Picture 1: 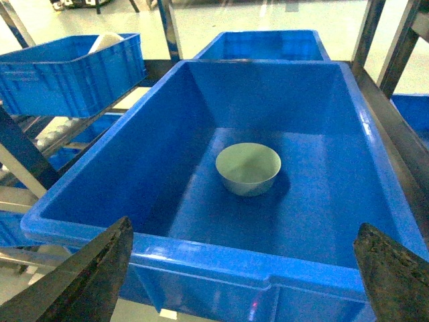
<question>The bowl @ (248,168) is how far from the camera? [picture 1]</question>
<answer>Roughly 55.6 centimetres</answer>
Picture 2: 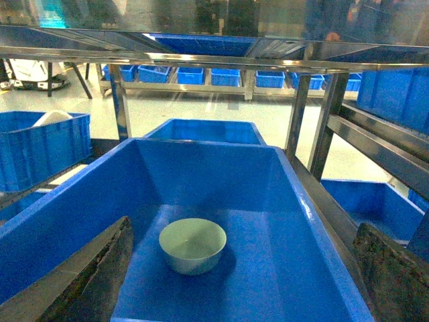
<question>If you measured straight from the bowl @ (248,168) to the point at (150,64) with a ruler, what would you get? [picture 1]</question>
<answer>Roughly 76.3 centimetres</answer>
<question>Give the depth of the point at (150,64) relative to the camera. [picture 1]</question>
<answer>Roughly 109.1 centimetres</answer>
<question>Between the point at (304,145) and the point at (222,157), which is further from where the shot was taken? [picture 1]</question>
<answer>The point at (304,145)</answer>
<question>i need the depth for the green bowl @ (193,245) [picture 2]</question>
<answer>Roughly 53.2 centimetres</answer>
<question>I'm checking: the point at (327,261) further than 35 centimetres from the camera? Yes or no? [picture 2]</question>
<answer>No</answer>
